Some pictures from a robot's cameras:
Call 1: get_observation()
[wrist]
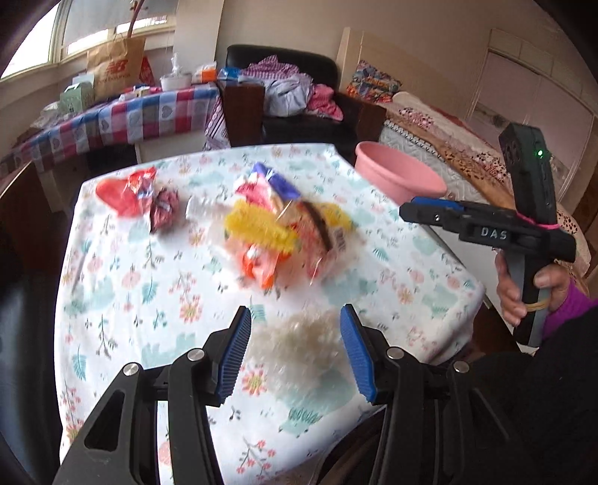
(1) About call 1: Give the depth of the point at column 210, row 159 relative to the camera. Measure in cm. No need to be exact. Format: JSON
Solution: {"result_cm": 37}
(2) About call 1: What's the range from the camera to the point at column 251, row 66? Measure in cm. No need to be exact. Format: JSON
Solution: {"result_cm": 102}
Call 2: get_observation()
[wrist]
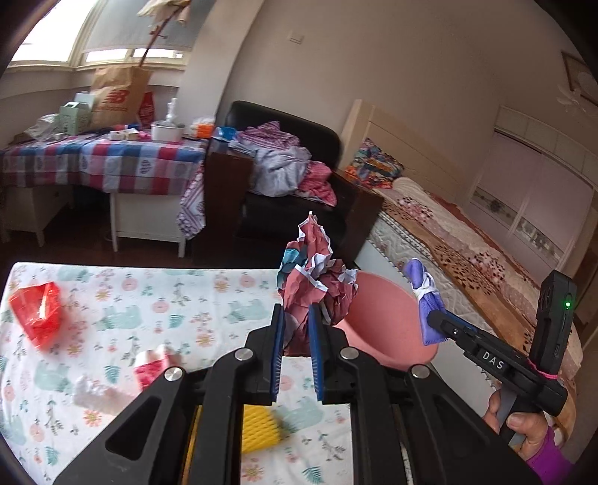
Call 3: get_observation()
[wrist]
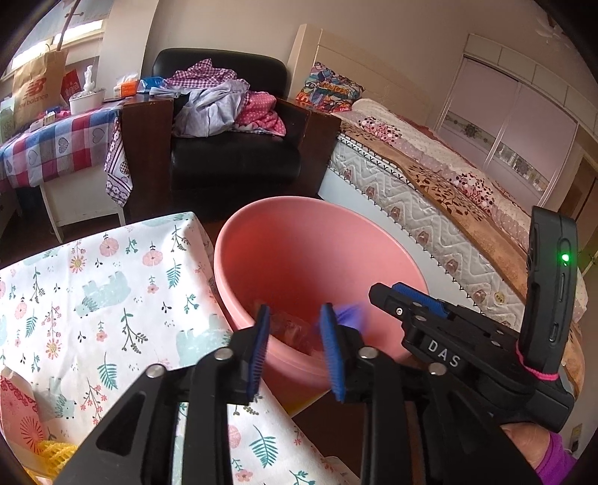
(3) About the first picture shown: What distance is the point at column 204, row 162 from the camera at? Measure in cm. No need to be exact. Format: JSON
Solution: {"result_cm": 36}
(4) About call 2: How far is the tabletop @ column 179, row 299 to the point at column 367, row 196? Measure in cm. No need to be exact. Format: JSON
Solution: {"result_cm": 106}
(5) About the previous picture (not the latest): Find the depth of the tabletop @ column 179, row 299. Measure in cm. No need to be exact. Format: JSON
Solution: {"result_cm": 28}
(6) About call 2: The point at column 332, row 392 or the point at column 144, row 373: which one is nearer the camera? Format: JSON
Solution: {"result": "point at column 332, row 392"}
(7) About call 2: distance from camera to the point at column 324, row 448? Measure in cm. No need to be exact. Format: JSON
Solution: {"result_cm": 18}
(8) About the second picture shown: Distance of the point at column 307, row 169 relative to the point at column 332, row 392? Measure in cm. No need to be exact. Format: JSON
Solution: {"result_cm": 119}
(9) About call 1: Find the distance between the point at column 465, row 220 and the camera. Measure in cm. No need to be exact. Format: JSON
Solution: {"result_cm": 14}
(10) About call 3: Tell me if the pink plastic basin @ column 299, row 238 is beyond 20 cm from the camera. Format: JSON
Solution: {"result": true}
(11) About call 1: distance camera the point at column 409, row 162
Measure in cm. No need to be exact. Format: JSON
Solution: {"result_cm": 52}
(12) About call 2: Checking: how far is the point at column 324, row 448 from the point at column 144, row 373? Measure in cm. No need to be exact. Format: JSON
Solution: {"result_cm": 20}
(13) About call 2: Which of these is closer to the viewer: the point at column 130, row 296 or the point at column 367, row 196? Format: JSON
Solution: {"result": "point at column 130, row 296"}
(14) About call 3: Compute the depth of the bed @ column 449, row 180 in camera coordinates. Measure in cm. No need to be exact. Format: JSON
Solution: {"result_cm": 83}
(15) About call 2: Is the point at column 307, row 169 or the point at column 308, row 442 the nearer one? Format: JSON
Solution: {"result": "point at column 308, row 442"}
